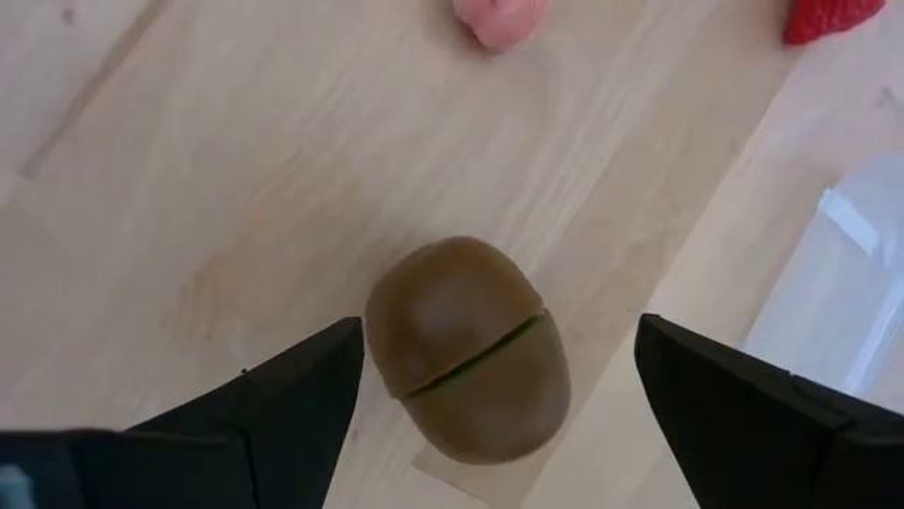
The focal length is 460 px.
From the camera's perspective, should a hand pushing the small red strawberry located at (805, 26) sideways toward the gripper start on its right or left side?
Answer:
Right
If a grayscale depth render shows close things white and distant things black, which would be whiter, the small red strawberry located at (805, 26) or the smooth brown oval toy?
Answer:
The smooth brown oval toy
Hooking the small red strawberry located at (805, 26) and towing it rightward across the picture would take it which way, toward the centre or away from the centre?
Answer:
Away from the centre
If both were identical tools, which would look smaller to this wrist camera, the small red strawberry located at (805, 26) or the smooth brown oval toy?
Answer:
The small red strawberry
